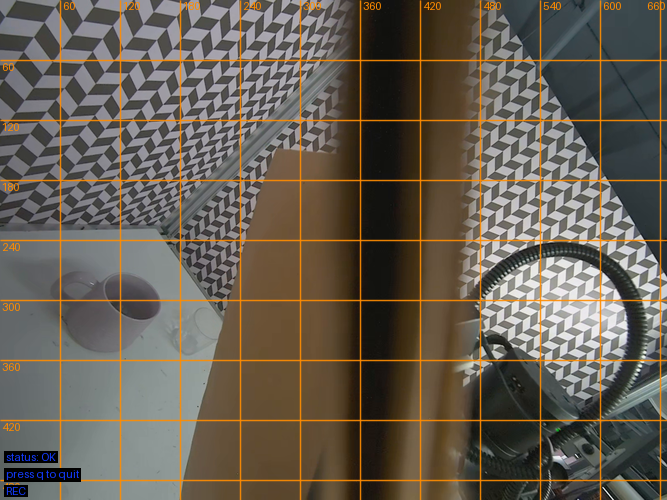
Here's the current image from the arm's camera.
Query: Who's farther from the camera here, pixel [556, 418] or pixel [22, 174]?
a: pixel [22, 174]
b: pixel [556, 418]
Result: a
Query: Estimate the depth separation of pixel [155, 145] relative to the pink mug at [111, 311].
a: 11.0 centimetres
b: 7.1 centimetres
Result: a
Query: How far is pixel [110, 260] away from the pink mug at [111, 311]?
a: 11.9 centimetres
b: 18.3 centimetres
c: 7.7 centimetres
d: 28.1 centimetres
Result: b
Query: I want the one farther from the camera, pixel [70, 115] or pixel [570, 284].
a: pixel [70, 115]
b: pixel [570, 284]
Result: b
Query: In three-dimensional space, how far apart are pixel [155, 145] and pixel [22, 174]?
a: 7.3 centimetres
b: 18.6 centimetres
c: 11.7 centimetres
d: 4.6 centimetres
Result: b
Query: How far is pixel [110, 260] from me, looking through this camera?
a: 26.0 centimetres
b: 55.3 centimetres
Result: b
